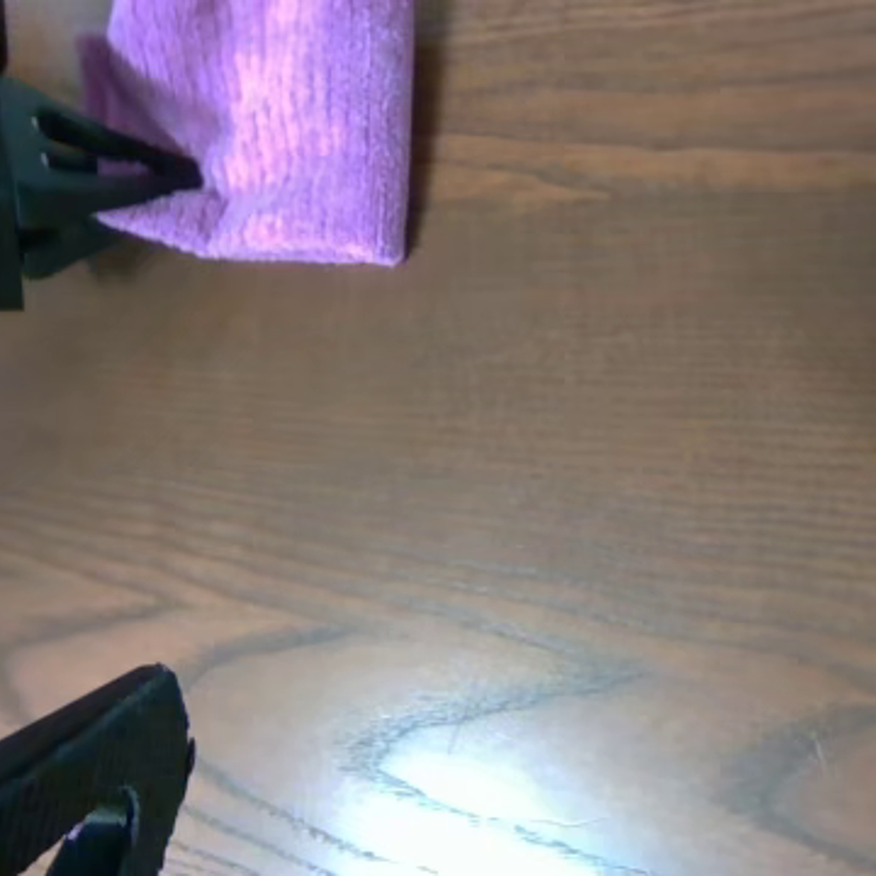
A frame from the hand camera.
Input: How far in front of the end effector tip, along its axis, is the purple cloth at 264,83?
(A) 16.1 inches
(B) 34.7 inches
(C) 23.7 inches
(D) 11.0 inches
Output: (D)
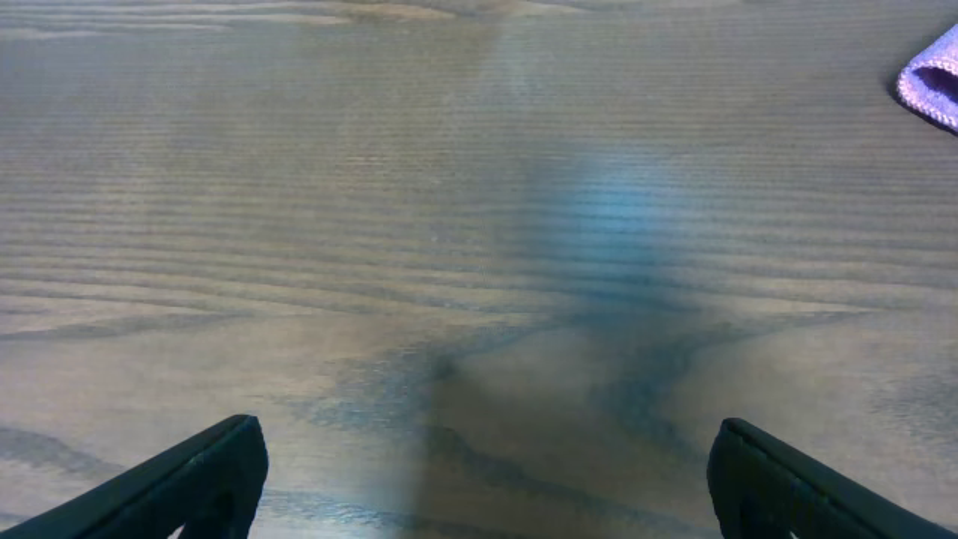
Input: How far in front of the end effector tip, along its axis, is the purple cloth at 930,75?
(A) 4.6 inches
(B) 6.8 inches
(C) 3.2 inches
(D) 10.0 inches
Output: (B)
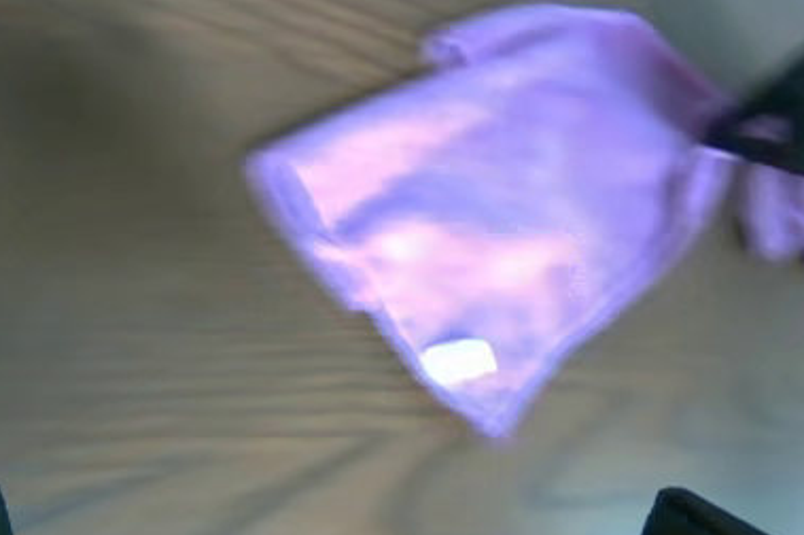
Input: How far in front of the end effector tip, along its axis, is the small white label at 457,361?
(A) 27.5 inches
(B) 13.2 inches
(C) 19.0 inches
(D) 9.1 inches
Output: (D)
